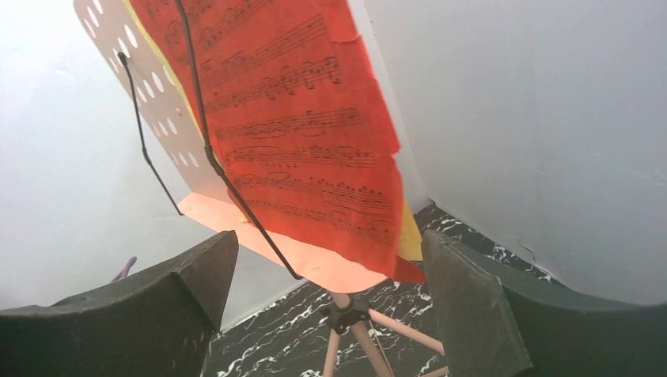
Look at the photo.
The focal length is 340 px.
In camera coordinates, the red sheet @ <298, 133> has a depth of 18.5 cm.
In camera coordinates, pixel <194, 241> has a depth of 82.9 cm.
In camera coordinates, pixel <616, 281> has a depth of 52.3 cm.
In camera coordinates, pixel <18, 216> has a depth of 68.4 cm.
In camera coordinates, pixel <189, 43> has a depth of 20.5 cm.
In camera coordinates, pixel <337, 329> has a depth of 44.5 cm.
